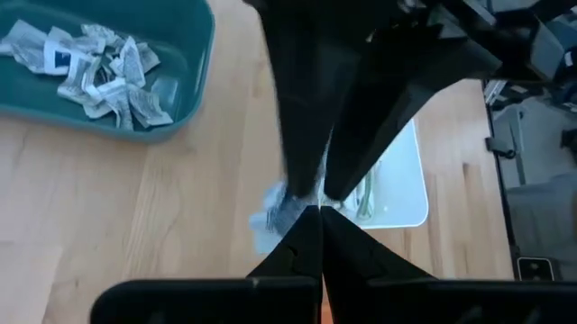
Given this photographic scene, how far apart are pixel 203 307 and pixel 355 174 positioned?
0.09 metres

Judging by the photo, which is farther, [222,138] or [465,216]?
[465,216]

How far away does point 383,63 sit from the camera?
0.395ft

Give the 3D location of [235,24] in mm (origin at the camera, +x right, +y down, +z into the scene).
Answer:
(-68, -174, 360)

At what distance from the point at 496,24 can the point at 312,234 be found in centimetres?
11.5

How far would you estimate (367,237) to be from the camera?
78mm

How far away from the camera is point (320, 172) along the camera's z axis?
11.6 cm

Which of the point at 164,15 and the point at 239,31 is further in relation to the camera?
the point at 239,31

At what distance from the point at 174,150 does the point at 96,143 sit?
2.62 inches

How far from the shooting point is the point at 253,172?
1.056 feet

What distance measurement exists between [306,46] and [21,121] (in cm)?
27.3

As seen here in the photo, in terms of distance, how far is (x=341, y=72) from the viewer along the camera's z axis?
9.3cm

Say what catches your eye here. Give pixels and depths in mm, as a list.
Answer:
- teal tray (185, 85): 307 mm

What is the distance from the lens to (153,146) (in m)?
0.28

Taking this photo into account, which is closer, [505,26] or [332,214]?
[332,214]

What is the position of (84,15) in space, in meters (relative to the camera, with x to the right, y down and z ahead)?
(-0.199, -0.144, 0.278)

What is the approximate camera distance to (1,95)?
0.24 metres

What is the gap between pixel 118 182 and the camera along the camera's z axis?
0.26 metres
